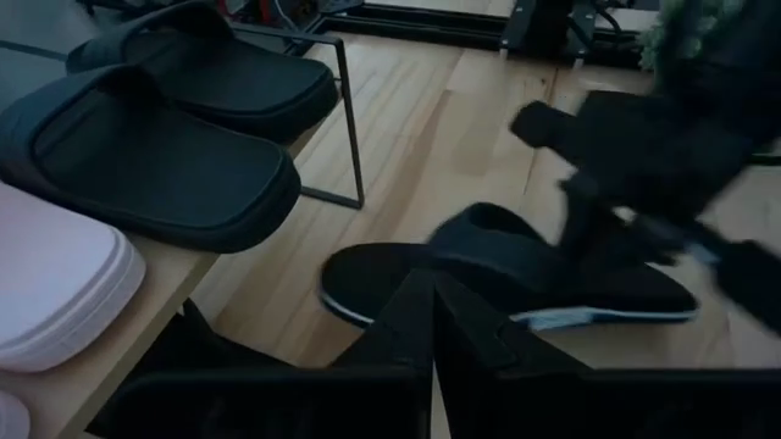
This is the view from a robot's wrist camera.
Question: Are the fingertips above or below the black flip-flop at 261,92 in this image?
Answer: below

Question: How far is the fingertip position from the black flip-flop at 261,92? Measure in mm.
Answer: 217

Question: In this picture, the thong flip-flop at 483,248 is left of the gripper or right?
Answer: right

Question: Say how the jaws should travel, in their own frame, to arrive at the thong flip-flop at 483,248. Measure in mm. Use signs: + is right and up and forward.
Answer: (50, -50, 146)

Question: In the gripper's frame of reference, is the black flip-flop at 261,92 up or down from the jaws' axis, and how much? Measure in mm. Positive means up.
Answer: 48

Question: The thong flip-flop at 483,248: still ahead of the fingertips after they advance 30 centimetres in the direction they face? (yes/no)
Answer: no

